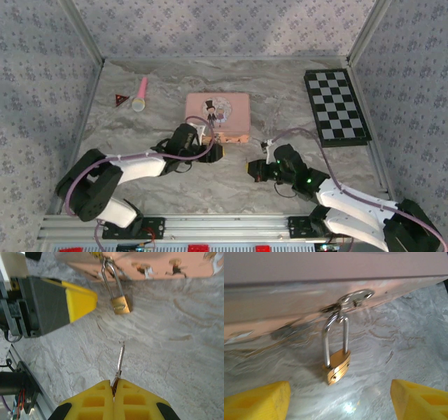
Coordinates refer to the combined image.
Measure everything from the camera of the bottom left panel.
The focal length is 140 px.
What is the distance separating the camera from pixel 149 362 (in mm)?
168

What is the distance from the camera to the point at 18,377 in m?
0.38

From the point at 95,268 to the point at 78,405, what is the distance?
20.6cm

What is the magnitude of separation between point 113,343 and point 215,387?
136mm

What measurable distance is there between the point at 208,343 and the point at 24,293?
18.8 centimetres

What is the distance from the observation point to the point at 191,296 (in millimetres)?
154

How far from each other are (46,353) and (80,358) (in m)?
0.15

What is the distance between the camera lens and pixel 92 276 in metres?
0.26

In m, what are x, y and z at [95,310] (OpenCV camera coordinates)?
(-0.034, -0.051, 0.266)

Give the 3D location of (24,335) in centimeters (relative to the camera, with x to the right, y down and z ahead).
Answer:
(-9.8, 0.0, 15.0)

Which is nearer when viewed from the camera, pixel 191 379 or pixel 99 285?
pixel 191 379

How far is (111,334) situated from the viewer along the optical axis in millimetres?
221

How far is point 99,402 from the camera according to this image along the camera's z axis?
0.237 feet

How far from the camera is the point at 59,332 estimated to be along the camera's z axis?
1.126ft

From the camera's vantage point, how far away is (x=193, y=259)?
131mm

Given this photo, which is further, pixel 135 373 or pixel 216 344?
pixel 135 373

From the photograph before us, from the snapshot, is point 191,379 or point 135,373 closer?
point 191,379

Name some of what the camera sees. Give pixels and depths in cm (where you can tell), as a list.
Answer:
- key [120, 358]
- apparently locked padlock [120, 304]: 20.0 cm
